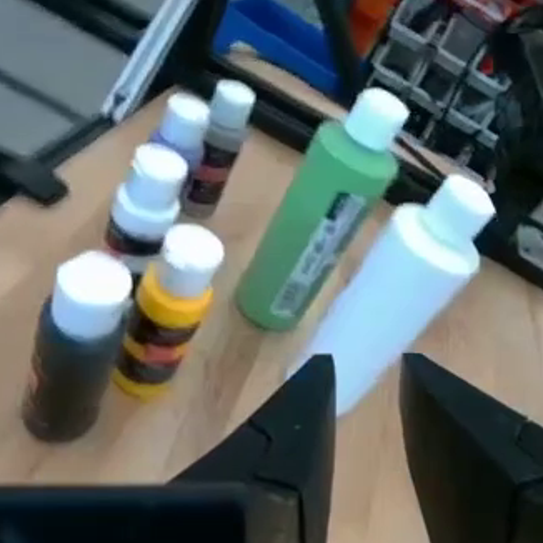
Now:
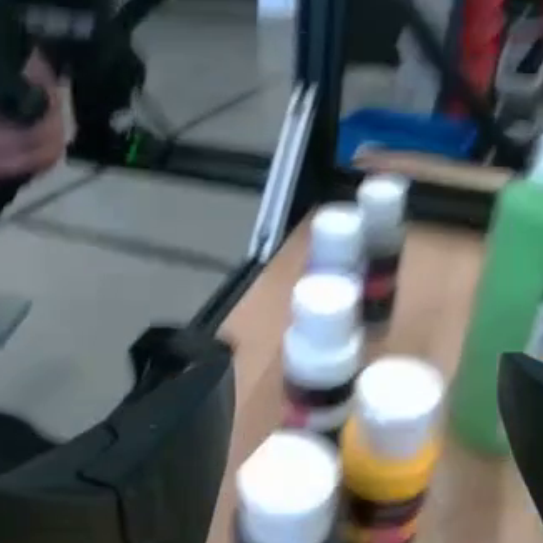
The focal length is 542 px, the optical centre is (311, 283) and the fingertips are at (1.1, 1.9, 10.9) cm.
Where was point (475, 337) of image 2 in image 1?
[271, 233]
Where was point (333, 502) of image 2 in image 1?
[124, 307]
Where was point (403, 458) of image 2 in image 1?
[185, 295]
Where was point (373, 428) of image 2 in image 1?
[168, 268]
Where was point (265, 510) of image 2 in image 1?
[69, 296]
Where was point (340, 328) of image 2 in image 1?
[166, 196]
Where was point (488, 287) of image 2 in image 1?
[290, 197]
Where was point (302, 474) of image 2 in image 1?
[105, 279]
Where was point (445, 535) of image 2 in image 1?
[207, 370]
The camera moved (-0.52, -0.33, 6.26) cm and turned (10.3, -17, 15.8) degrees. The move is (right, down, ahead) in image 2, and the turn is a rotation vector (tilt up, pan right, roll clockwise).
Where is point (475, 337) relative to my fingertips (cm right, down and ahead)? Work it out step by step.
In image 1: (271, 233)
Lens distortion: small
With the camera's turn undone = (271, 233) rotated by (-10.3, 17, -15.8) degrees = (433, 321)
Parallax in x = 433 - 475 = -42 px
Pixels from centre = 433 - 311 = 122 px
Depth = (focal length × move right - pixels from centre × move ahead) / parallax = (542 × (-0.52) - 122 × 6.26) / (-42) = (-281.84 - 763.72) / (-42) = -1045.56 / (-42) = 24.9 cm
Right of the camera = (x - centre x) × depth / focal length = (475 - 311) × 24.9 / 542 = 7.5 cm
Down from the camera = (y - centre y) × depth / focal length = (337 - 283) × 24.9 / 542 = 2.5 cm
From the fingertips = (right, down, depth) - fingertips = (7.5, 2.5, 24.9) - (1.1, 1.9, 10.9) = (6.4, 0.6, 14.0) cm
Between the fingers? no
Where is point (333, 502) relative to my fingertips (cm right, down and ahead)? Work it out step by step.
In image 1: (124, 307)
Lens distortion: small
With the camera's turn undone = (124, 307) rotated by (-10.3, 17, -15.8) degrees = (314, 430)
Parallax in y = 430 - 502 = -72 px
Pixels from centre = 430 - 283 = 147 px
Depth = (focal length × move down - pixels from centre × move ahead) / parallax = (542 × (-0.33) - 147 × 6.26) / (-72) = (-178.86 - 920.22) / (-72) = -1099.08 / (-72) = 15.3 cm
Right of the camera = (x - centre x) × depth / focal length = (333 - 311) × 15.3 / 542 = 0.6 cm
Down from the camera = (y - centre y) × depth / focal length = (502 - 283) × 15.3 / 542 = 6.2 cm
From the fingertips = (right, down, depth) - fingertips = (0.6, 6.2, 15.3) - (1.1, 1.9, 10.9) = (-0.5, 4.3, 4.4) cm
Between the fingers? no
